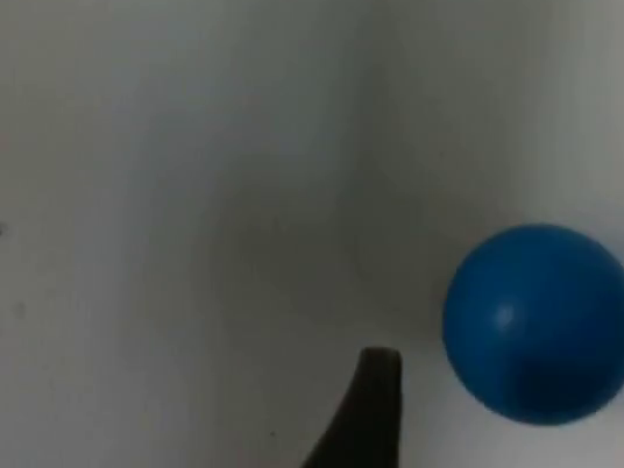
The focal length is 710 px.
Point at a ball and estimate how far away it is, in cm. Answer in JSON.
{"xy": [544, 321], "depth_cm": 14.9}
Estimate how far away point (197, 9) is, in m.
0.179
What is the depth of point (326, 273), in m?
0.185
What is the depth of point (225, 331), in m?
0.186
